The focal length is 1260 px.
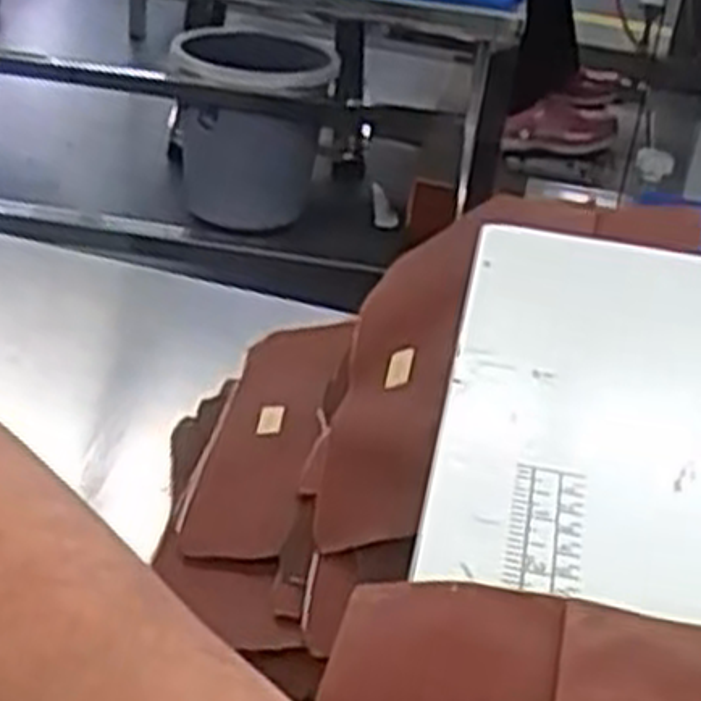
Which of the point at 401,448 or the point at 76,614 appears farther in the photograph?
the point at 401,448

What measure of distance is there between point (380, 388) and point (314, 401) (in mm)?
85

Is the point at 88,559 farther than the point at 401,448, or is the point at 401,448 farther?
the point at 401,448

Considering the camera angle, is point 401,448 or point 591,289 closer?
point 591,289

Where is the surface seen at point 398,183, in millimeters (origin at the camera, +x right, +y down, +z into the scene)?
(84, -297, 2213)

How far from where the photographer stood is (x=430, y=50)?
8.709ft

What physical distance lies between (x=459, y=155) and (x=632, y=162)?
280 millimetres

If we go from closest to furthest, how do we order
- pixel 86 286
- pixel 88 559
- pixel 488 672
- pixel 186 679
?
pixel 186 679, pixel 88 559, pixel 488 672, pixel 86 286

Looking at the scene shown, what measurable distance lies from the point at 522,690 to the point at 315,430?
49.1 cm

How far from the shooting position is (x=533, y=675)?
1.109 ft

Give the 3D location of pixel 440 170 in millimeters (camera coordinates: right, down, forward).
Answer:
(152, -306, 2118)

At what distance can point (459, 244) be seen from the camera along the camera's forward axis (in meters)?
0.823

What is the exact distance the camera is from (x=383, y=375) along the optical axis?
787mm

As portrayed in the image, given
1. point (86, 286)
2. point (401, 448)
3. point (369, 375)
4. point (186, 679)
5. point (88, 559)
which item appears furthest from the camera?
point (86, 286)

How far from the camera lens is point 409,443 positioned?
70.4 cm

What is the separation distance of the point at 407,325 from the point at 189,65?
4.131ft

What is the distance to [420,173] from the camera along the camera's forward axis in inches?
84.23

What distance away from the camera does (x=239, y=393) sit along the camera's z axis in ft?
2.891

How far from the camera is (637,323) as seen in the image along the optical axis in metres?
0.523

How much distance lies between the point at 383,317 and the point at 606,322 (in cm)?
29.9

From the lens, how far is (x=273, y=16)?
207.8 cm

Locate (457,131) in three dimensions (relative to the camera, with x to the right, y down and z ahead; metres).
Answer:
(0.173, -0.353, 2.008)

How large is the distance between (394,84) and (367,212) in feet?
2.042
